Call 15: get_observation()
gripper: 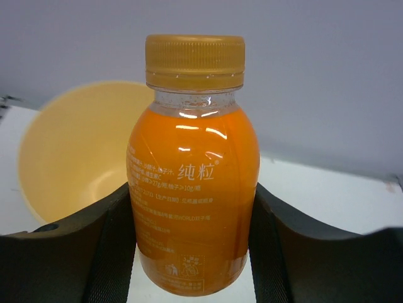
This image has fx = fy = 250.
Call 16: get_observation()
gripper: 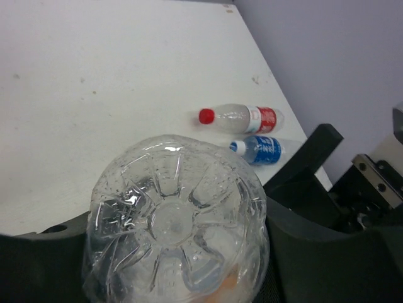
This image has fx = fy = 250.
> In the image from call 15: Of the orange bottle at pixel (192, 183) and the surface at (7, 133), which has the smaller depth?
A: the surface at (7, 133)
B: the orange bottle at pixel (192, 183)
B
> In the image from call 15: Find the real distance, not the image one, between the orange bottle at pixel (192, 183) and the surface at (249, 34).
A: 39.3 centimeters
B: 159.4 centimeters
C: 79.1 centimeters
A
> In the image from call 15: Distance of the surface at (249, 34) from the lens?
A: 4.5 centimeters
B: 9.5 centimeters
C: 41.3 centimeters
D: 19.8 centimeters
C
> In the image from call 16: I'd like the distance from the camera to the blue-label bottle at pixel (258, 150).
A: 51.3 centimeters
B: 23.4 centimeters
A
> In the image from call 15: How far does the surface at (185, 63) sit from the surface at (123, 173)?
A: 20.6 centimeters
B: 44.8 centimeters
B
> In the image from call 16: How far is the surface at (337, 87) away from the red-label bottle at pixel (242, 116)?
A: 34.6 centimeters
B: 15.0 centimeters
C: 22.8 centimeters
A
